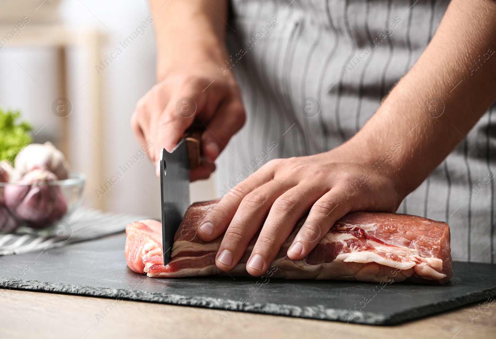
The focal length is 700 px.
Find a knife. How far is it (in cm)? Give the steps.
Pixel: (177, 185)
Edge pixels: (164, 264), (188, 131)
Size in pixels = √((188 - 164)² + (264 - 131)²) = 135 px
True size ≈ 10.8 cm
Depth = focal length × true size / size in pixels = 700 × 10.8 / 135 = 56.0 cm
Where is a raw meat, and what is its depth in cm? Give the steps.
Pixel: (328, 257)
Edge pixels: (125, 250), (450, 250)
Size in pixels = 450 - 125 = 325 px
True size ≈ 24.2 cm
Depth = focal length × true size / size in pixels = 700 × 24.2 / 325 = 52.1 cm
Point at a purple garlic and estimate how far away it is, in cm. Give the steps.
Pixel: (36, 198)
Edge pixels: (6, 186), (66, 211)
Size in pixels = √((66 - 6)² + (211 - 186)²) = 65 px
True size ≈ 6.3 cm
Depth = focal length × true size / size in pixels = 700 × 6.3 / 65 = 67.8 cm
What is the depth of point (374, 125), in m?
0.567
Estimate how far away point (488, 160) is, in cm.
65.0
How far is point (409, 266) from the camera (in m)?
0.502
